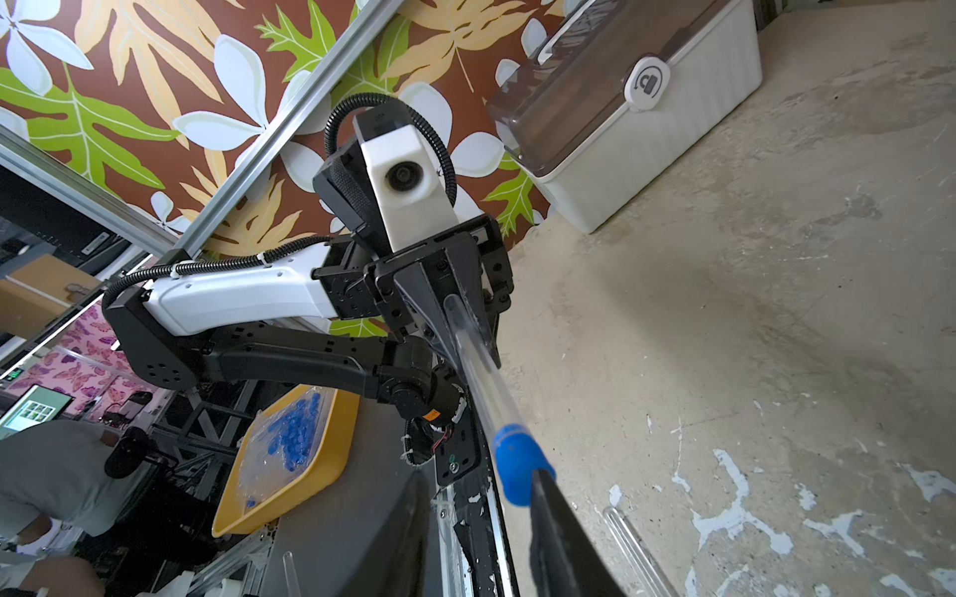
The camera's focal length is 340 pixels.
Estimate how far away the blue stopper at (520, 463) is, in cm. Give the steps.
Actual size ~ 1.5 cm
Edges: (500, 477), (541, 450)
Size in the image = sqrt((541 - 500)**2 + (477 - 450)**2) = 49 px
Depth = focal length * actual size / size in the image = 340 * 1.5 / 49 = 10.4 cm
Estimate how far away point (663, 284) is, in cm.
40.5
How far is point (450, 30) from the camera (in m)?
0.510
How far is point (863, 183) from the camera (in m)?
0.323
